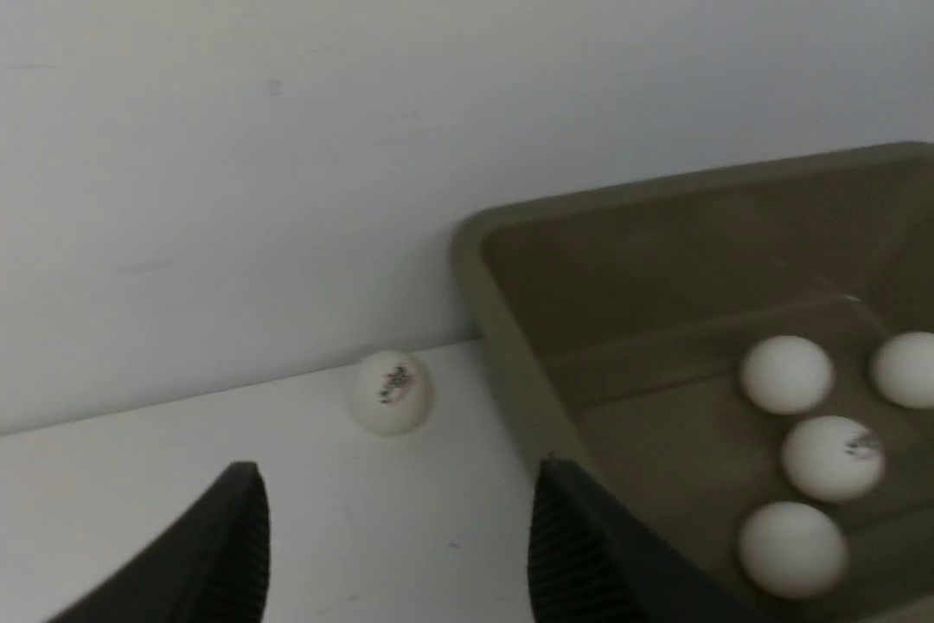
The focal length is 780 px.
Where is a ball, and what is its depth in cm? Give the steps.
Location: (785, 364)
Edge pixels: (786, 336), (786, 414)
Size in pixels = 414 − 336 = 78 px
Physical size ≈ 4.0 cm
Distance = focal length × physical size ÷ size in pixels = 780 × 4.0 ÷ 78 = 40.0 cm
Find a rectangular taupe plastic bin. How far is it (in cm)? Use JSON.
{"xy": [632, 279], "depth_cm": 40.3}
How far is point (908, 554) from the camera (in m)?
0.367
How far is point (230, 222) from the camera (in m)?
0.321
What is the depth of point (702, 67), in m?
0.341
